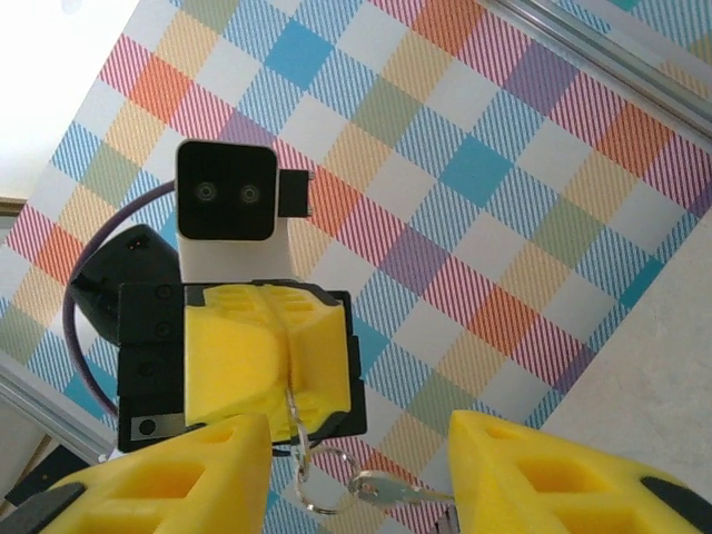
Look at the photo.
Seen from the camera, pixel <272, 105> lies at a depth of 0.728m.
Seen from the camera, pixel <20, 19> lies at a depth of 0.986m.
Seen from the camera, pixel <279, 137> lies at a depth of 0.730m.
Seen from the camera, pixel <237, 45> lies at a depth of 0.727m.
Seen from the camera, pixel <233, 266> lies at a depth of 0.196m.
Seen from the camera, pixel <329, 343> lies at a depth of 0.129m.
